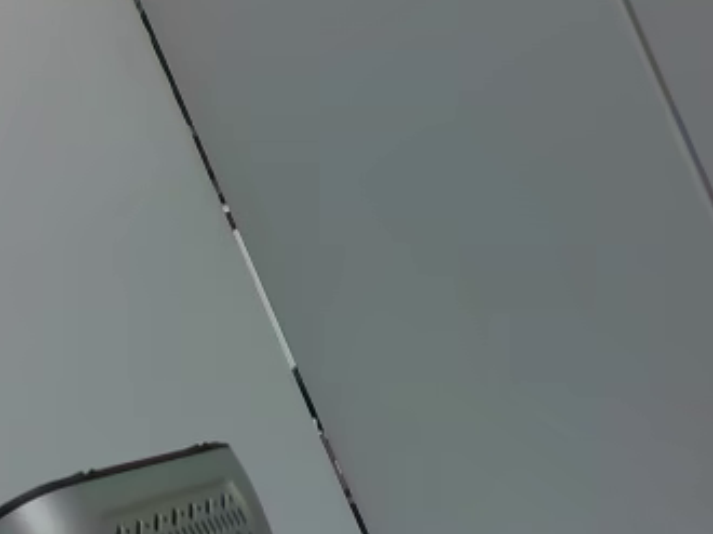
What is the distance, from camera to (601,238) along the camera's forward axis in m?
0.666

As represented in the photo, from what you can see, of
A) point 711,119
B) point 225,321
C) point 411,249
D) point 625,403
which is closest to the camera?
point 711,119

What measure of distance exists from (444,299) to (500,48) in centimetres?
16.4

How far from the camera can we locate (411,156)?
764 millimetres

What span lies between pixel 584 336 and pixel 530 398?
67 millimetres

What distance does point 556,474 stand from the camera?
2.447 ft

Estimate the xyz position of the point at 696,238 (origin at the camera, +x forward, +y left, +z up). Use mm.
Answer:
(618, -159, 13)

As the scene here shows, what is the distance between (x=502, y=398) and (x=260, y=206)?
0.800ft

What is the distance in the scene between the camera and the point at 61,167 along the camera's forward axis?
90.2cm

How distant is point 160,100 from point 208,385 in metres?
0.209

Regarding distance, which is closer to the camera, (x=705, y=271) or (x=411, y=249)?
(x=705, y=271)

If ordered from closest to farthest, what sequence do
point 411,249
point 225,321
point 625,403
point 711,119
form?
point 711,119
point 625,403
point 411,249
point 225,321

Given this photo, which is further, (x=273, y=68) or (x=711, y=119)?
(x=273, y=68)

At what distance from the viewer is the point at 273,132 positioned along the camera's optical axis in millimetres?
873

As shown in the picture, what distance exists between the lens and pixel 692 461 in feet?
2.169

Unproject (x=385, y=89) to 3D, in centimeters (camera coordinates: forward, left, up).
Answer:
(76.7, -1.7, 10.2)

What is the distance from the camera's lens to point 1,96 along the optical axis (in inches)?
35.29

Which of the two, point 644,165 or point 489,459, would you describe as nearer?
point 644,165

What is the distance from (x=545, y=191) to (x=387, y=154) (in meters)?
0.127

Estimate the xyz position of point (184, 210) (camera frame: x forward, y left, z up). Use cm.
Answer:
(93.5, 12.3, 4.0)

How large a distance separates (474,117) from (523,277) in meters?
0.091

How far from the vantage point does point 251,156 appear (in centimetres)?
90.4

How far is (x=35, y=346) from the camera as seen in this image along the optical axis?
0.862 meters
